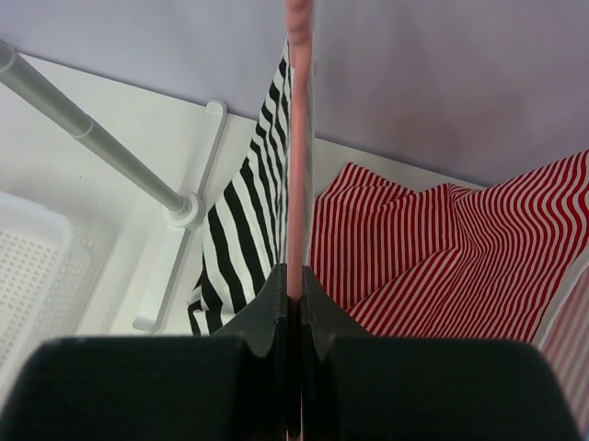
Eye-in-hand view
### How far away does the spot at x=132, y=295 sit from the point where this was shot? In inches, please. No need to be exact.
Roughly 21 inches from the viewpoint.

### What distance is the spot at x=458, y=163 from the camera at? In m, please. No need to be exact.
0.49 metres or so.

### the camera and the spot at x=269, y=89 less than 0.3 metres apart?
No.

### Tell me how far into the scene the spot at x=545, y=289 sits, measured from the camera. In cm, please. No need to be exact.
The spot at x=545, y=289 sits about 27 centimetres away.

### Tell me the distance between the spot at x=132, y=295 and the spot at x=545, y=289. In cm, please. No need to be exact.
Somewhere around 50 centimetres.

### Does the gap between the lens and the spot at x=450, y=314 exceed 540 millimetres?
No.

